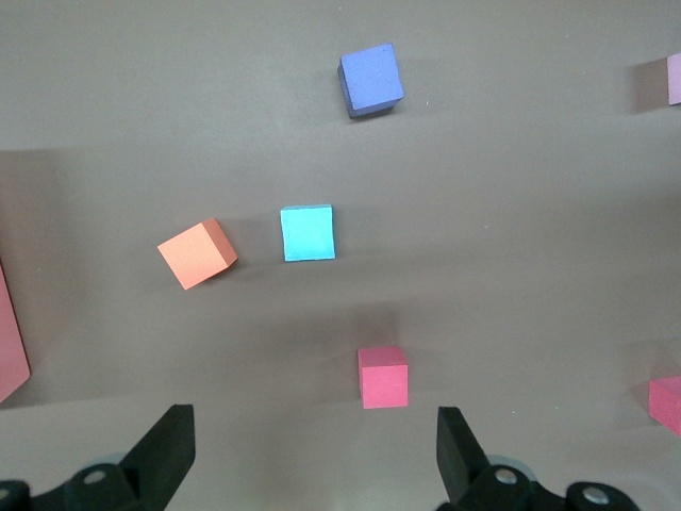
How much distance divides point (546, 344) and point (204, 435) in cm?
51.0

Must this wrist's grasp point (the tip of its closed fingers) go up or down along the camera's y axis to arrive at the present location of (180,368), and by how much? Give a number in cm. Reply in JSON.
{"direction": "down", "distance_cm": 8.7}

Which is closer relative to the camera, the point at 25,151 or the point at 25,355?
the point at 25,151

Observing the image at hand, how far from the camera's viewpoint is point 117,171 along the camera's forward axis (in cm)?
50.6

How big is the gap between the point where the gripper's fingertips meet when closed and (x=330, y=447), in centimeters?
49.2

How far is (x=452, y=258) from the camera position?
55.8cm

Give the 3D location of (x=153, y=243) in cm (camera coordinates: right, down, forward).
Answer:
(-24.4, -2.2, 52.8)

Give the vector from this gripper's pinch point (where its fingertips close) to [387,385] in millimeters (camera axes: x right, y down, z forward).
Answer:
(66, 98, 360)

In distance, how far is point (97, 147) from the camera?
49.9 cm

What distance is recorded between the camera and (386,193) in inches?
21.01

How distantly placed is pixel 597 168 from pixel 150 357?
65.3cm

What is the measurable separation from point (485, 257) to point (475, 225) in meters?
0.047

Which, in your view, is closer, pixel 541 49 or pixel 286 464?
pixel 541 49

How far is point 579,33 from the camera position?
1.665ft

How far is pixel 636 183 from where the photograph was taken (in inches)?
21.74

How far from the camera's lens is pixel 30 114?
0.486m

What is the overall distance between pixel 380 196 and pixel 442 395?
0.995 feet

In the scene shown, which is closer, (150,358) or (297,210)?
(297,210)

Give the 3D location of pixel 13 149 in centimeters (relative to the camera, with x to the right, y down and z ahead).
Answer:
(-39.8, -13.3, 49.3)

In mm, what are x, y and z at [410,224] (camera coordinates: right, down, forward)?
(87, -47, 544)

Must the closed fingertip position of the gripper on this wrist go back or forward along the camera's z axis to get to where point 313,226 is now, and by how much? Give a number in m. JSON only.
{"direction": "forward", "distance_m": 0.314}

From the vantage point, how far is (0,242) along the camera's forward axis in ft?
1.686

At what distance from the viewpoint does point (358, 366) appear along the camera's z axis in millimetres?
582

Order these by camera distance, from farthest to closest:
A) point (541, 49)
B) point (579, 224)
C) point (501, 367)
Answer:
point (501, 367)
point (579, 224)
point (541, 49)

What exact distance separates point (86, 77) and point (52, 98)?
0.159 feet

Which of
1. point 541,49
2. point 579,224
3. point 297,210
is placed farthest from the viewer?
point 579,224

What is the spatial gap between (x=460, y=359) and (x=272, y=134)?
15.73 inches
